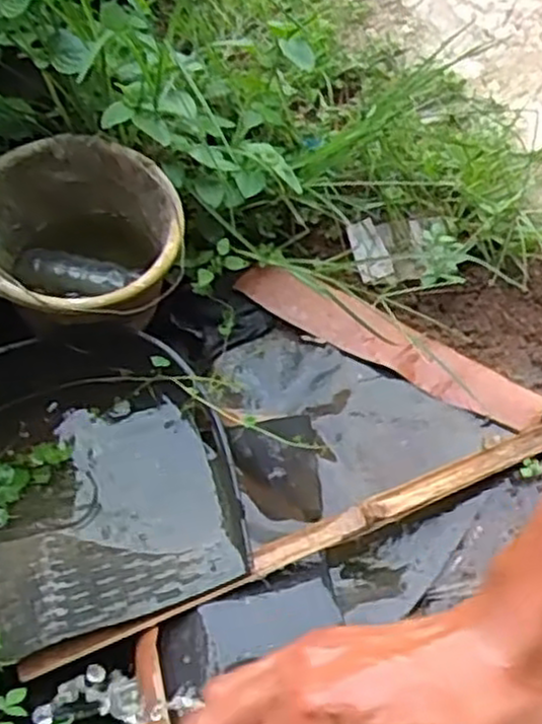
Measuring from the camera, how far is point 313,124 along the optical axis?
1.306 m

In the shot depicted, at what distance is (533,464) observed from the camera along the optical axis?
3.362ft

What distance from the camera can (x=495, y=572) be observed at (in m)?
0.288

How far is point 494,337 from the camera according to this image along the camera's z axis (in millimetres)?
1164

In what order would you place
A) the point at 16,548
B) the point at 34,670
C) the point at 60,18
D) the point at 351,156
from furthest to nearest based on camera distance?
the point at 351,156 > the point at 60,18 > the point at 16,548 > the point at 34,670

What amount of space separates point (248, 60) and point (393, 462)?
81.0 centimetres

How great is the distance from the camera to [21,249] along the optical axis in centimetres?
111.7

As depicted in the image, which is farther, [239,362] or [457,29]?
[457,29]

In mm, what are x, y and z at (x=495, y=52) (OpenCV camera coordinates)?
(419, -576, 1454)

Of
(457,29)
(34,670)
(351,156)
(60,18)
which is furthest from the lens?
(457,29)

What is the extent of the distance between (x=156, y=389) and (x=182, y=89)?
0.413 meters

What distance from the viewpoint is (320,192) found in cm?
117.2

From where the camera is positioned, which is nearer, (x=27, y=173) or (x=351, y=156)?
(x=27, y=173)

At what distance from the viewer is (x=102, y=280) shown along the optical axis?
1.090m

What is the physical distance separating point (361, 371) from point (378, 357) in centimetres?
3.2

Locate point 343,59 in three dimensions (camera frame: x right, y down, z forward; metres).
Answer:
(0.129, -0.535, 1.385)

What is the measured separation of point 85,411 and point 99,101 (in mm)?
415

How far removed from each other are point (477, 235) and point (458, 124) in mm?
252

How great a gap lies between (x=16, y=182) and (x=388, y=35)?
800 millimetres

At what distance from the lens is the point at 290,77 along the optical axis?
1344 mm

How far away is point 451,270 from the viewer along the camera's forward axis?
117.2 cm

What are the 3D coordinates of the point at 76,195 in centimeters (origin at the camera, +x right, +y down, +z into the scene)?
(-27.6, -23.6, 111.5)

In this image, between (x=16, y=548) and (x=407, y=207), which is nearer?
(x=16, y=548)
